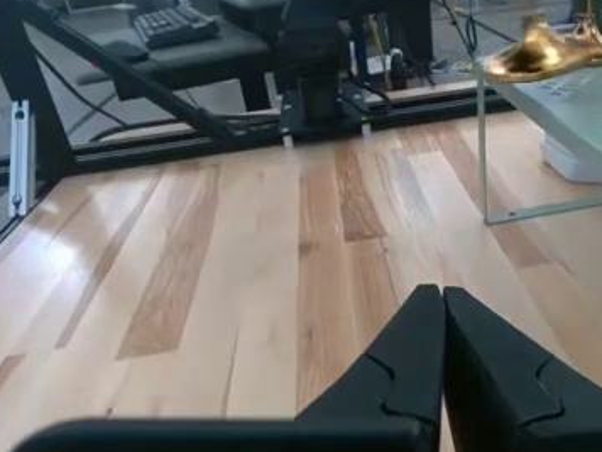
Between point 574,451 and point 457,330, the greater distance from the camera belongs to point 457,330.
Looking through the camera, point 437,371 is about 2.7 inches away.
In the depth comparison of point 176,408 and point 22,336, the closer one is point 176,408.
